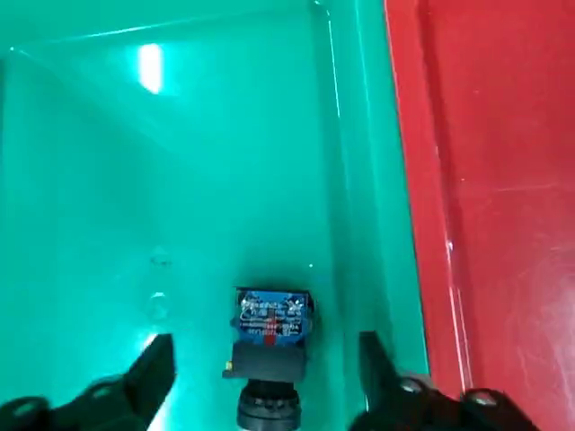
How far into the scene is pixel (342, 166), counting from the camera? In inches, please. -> It's roughly 7.4 in from the lens.
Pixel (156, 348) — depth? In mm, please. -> 129 mm from the camera.
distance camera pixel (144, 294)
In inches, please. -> 7.6 in or so.
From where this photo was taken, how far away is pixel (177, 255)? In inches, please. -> Maybe 7.6 in.
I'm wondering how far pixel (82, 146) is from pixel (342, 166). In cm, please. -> Close to 15.8 cm.
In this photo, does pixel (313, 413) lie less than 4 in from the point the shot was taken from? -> no
